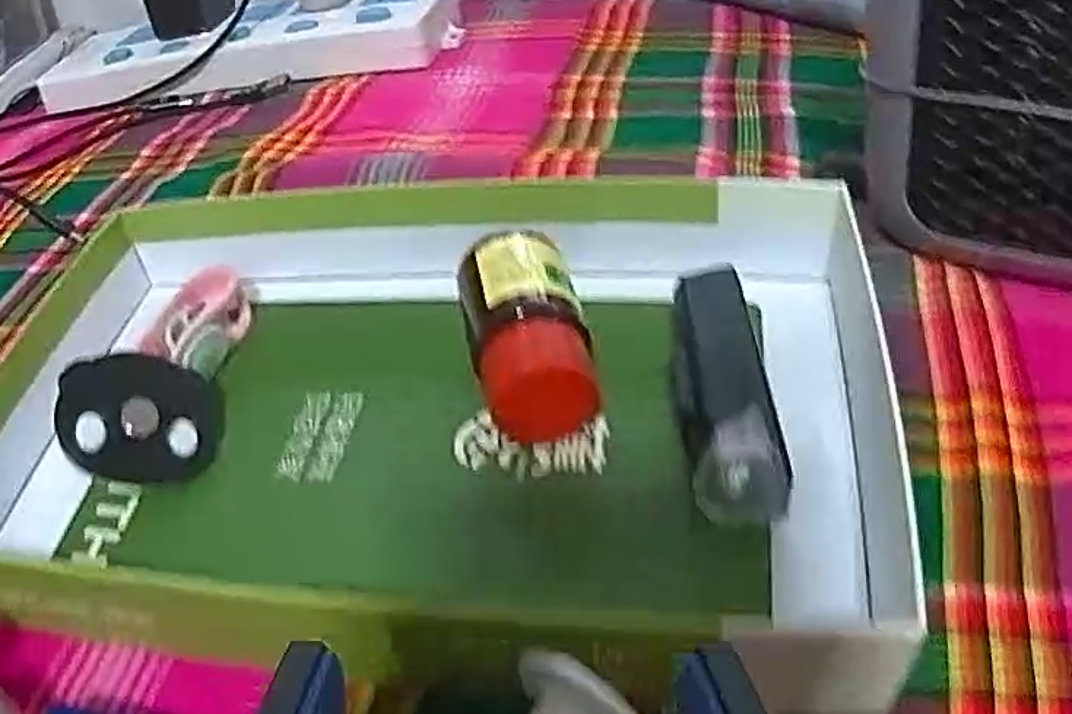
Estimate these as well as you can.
Placing cropped thumbnails of the grey fan heater at [1050, 62] and the pink clip at [203, 317] side by side in their original left-to-right order, which would be at the left end, the pink clip at [203, 317] or the grey fan heater at [1050, 62]? Return JSON.
Answer:
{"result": "the pink clip"}
Asked to hand over the right-hand one of the two as seen in the picture, which would you give, the red cap at [532, 332] or the grey fan heater at [1050, 62]? Return JSON.
Answer:
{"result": "the grey fan heater"}
If the green box tray at [159, 595] slid sideways at a constant speed, which way, left or right, would get it out of the photo later? Return JSON.
Answer:
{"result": "right"}
After spinning the image a full circle, would the green box tray at [159, 595] lie right or left of centre? Return JSON.
Answer:
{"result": "left"}
Which direction should a lid resting on the black torch at [729, 383] be shifted in the image to cover the red cap at [532, 332] instead, right or left? Return JSON.
Answer:
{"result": "left"}
A point one quarter of the way from the black torch at [729, 383] toward the pink clip at [203, 317] lies on which side of the black torch at [729, 383], left or right? Return JSON.
Answer:
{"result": "left"}
